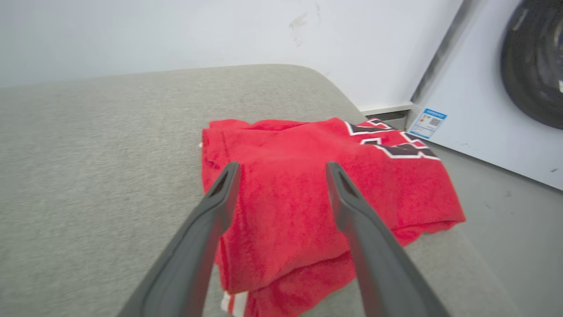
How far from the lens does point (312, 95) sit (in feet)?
1.058

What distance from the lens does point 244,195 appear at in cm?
14.2

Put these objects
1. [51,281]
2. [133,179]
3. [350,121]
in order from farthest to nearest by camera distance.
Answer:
[350,121] → [133,179] → [51,281]

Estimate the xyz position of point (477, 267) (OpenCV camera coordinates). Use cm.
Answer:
(16.3, 9.2, 17.1)

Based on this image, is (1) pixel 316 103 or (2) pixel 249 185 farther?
(1) pixel 316 103

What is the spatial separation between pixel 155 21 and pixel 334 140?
1.566 feet

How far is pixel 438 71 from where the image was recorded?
737 mm

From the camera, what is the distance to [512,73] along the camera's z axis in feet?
1.734

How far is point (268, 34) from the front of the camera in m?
0.524

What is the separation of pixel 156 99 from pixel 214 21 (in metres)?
0.306

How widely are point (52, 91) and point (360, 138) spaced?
15.53 inches

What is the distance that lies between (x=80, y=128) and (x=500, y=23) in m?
0.865

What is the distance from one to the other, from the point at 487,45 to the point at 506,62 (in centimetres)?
6.6

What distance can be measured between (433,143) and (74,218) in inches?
38.26

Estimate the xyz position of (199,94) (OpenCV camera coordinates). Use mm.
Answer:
(-108, -82, 286)

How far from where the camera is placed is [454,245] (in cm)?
18.2

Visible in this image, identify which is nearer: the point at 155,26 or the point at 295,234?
the point at 295,234

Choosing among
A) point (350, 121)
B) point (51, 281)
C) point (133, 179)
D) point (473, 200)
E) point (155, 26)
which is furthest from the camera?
point (473, 200)

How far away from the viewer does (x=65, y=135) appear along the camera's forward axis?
20.9cm

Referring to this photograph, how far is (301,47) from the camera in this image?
57.1 cm

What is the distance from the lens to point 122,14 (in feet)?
1.355

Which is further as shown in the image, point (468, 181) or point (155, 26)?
point (468, 181)

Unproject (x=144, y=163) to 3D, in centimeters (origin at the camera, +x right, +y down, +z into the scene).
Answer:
(-12.4, 0.7, 19.3)
